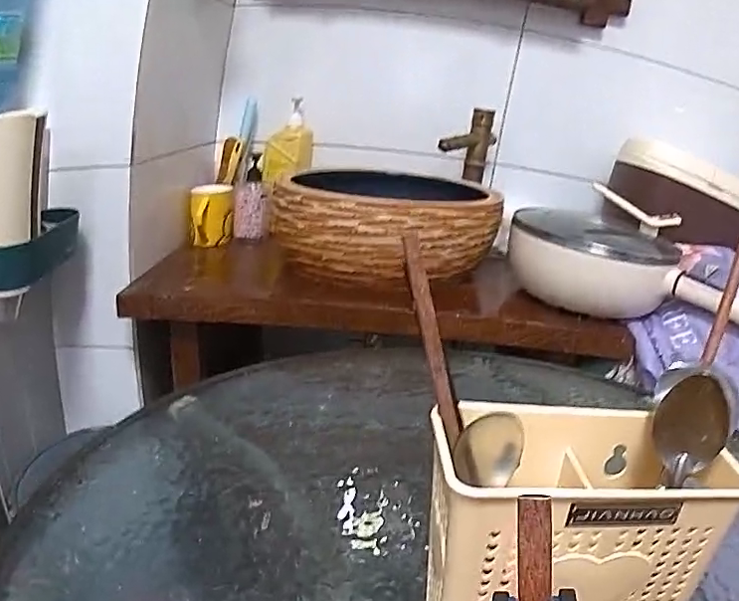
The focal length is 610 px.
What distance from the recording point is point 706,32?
1.11 metres

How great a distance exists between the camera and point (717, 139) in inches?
46.77

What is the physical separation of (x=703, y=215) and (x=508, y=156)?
1.390 ft

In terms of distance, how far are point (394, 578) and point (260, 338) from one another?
791mm

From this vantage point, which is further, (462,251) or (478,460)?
(462,251)

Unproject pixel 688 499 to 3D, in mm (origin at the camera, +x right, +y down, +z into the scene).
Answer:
(133, 81, 221)

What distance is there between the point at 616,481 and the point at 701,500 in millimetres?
75

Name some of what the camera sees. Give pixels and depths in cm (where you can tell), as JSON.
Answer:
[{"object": "cream plastic utensil holder", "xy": [589, 548], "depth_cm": 23.0}, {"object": "round glass table", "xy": [161, 578]}]

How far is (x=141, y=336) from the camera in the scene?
1.00 metres

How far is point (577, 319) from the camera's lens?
2.964 feet

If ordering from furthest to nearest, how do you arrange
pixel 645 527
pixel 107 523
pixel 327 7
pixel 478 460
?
pixel 327 7, pixel 107 523, pixel 478 460, pixel 645 527

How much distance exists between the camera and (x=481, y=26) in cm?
117.2

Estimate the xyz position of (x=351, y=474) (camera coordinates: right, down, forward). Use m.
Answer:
(-0.017, 0.140, 0.489)

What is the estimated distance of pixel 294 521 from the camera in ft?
1.41

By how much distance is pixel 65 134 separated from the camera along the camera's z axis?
0.88 meters

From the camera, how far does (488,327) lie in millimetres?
870

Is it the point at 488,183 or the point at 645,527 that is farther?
the point at 488,183

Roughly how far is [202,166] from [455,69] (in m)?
0.54
